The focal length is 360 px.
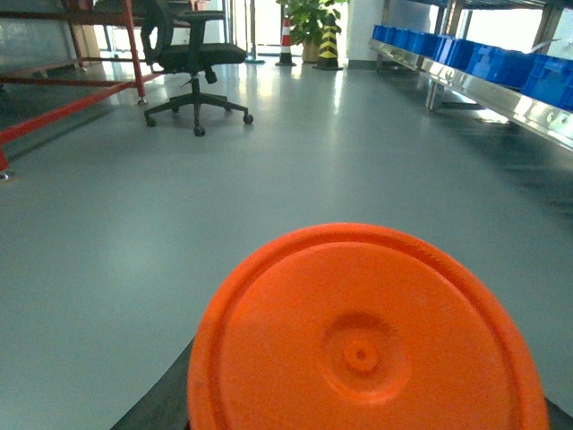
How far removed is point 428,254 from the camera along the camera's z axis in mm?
71

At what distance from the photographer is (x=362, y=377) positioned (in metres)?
0.072

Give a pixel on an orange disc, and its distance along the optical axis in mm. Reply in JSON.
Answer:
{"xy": [358, 340], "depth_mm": 73}

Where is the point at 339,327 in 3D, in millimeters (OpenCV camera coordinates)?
(10, 21, 73)

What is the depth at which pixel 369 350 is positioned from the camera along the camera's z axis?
73 mm

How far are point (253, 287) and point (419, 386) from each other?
38mm

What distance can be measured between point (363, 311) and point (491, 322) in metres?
0.024

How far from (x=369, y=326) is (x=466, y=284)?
21 millimetres

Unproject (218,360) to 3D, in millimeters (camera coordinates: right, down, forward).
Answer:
(-15, 27, 70)

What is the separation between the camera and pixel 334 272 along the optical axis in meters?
0.071

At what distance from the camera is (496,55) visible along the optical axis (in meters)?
1.620

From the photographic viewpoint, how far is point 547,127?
1.238m

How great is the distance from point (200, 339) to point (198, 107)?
7.458 feet

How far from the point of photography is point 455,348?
0.229ft

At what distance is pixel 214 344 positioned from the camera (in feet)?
0.231
